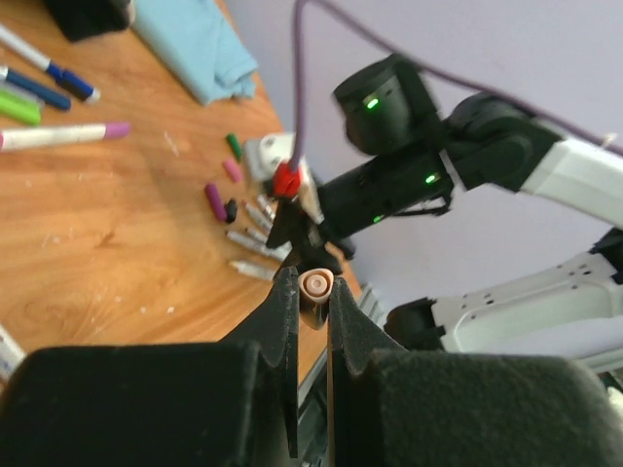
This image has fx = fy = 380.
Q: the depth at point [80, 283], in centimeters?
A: Around 24.4 centimeters.
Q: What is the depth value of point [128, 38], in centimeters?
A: Point [128, 38] sits about 41.0 centimeters away.
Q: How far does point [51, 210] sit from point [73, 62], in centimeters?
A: Around 15.5 centimeters, point to point.
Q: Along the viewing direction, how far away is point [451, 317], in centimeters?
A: 45.1 centimeters or so.
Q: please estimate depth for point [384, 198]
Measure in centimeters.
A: 33.7 centimeters from the camera.
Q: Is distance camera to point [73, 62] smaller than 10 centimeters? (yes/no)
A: No.
